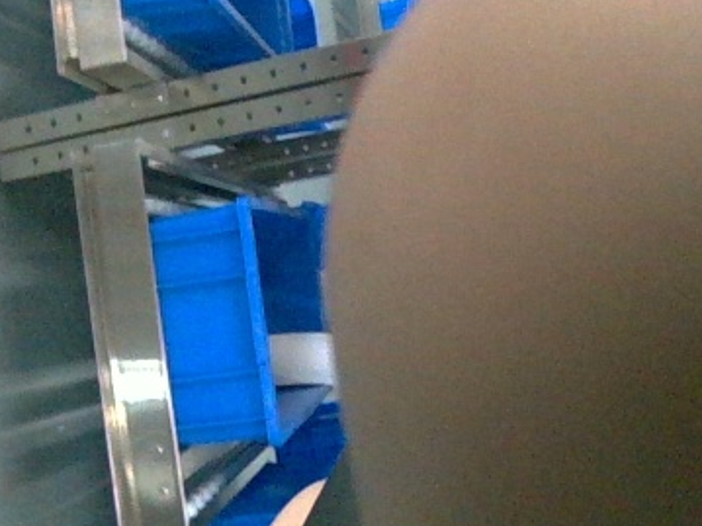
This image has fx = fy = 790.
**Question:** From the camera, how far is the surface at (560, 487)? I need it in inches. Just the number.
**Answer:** 2.2

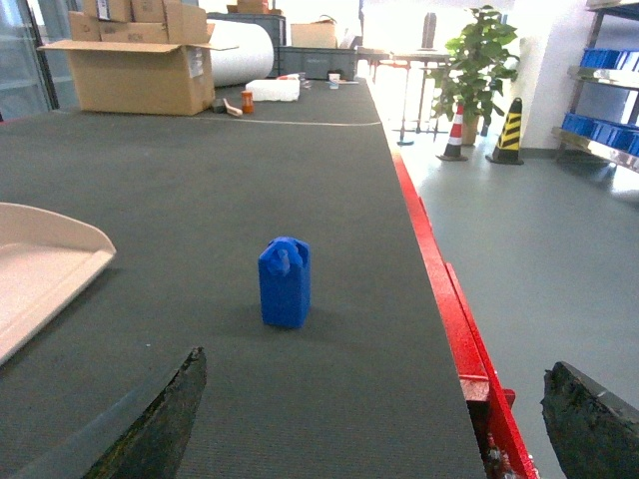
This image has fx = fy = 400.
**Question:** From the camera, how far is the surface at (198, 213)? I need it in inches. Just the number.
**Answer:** 28.0

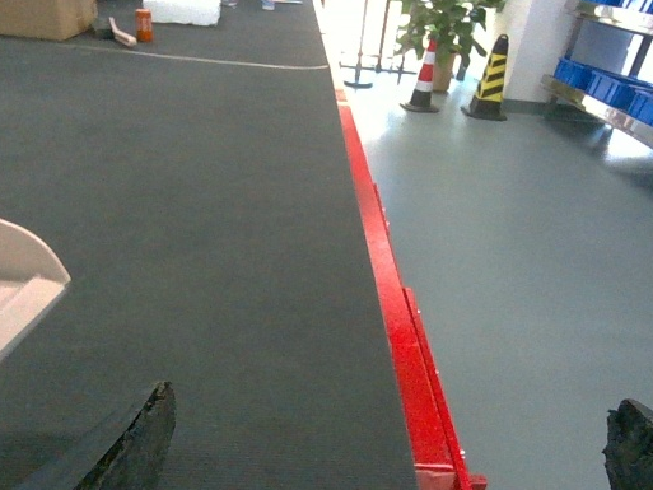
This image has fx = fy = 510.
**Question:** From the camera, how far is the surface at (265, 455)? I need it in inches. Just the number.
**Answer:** 13.5

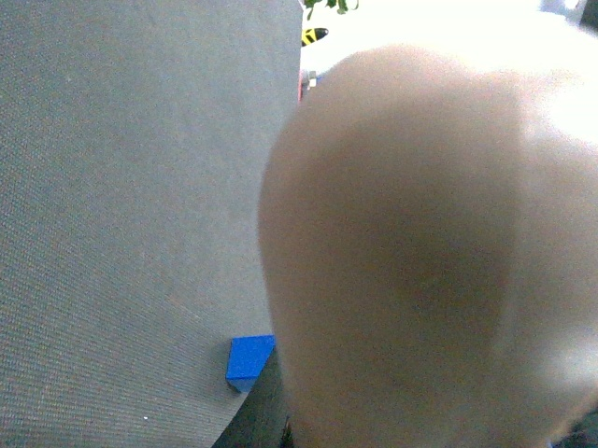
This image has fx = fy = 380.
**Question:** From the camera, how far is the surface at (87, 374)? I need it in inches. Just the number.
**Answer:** 8.4

